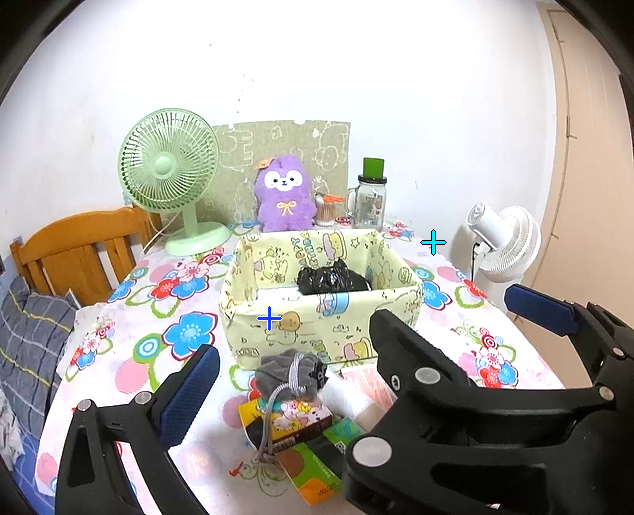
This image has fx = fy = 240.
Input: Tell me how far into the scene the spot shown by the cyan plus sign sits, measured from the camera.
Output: 82.2cm
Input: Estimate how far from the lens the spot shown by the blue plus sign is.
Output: 20.4cm
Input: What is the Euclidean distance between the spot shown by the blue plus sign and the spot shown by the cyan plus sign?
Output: 78.7cm
